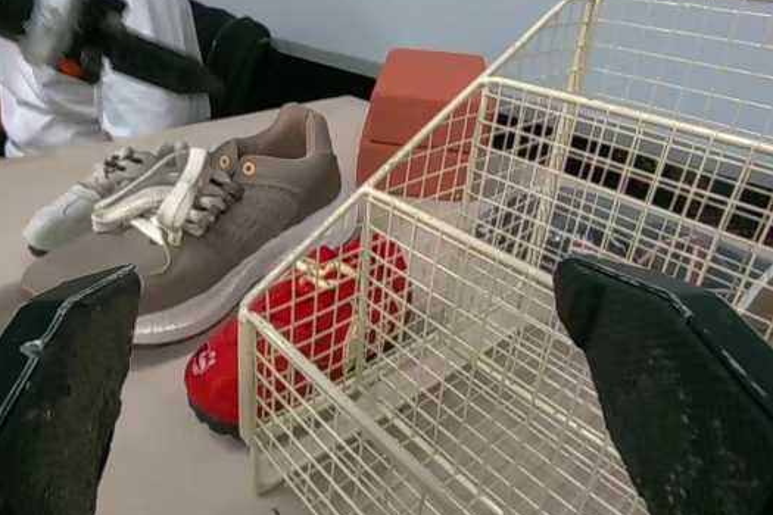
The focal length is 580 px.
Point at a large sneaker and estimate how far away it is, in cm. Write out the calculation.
Position in the image: (59, 222)
Edge pixels: (30, 248), (150, 153)
Span in pixels = √((150 − 30)² + (248 − 153)²) = 153 px
True span ≈ 11.5 cm
Depth = focal length × true span / span in pixels = 580 × 11.5 / 153 = 43.6 cm
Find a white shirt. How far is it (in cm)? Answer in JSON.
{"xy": [49, 109], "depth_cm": 88.1}
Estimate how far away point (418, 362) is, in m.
0.330
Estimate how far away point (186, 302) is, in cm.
35.0
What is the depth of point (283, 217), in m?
0.397
